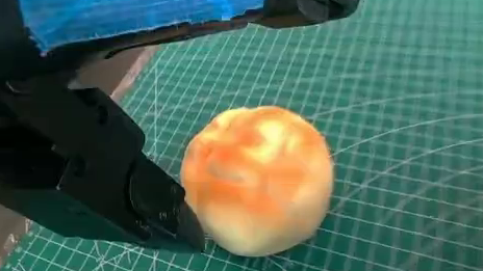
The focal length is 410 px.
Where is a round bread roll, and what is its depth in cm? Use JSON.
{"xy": [257, 169], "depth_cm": 18.8}
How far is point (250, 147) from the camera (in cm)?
19.5
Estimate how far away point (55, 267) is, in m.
0.22
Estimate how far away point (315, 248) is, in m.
0.20
